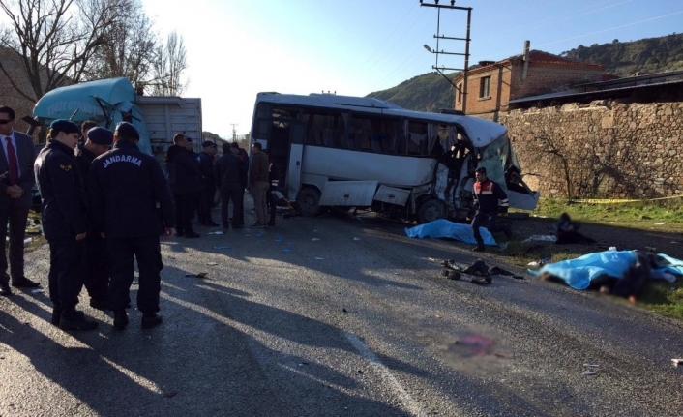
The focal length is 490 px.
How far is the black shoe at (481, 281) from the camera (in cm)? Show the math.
Edges: (469, 280), (492, 280)
Real size across the line of sight ~ 32.9 cm
Apparent size = 492 - 469 = 23 px
Distance = focal length * real size / apparent size = 490 * 32.9 / 23 = 700.9 cm
